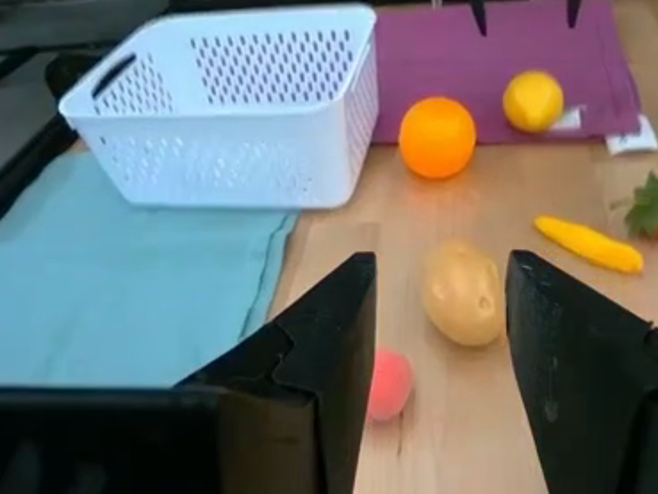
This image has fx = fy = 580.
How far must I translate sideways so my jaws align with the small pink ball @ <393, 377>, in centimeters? Left 1.0 cm
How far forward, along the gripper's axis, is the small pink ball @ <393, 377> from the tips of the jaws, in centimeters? 11.4 cm
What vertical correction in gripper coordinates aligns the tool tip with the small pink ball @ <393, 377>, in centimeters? Down 11.5 cm
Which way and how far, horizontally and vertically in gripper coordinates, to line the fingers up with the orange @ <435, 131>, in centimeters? Right 1.7 cm / down 4.4 cm
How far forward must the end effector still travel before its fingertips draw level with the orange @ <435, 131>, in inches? 10.6 in
